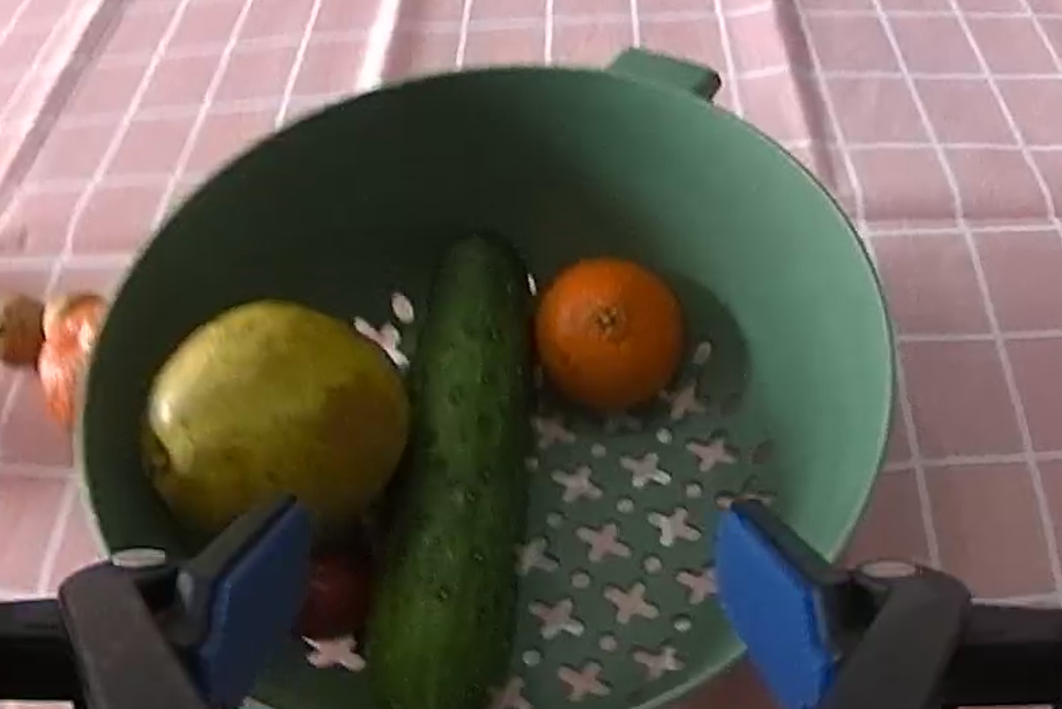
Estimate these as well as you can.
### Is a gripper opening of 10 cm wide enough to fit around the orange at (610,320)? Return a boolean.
true

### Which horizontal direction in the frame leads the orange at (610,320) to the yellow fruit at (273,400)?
left

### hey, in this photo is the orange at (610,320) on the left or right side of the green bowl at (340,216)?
right

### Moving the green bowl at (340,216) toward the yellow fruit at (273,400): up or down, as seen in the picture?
down

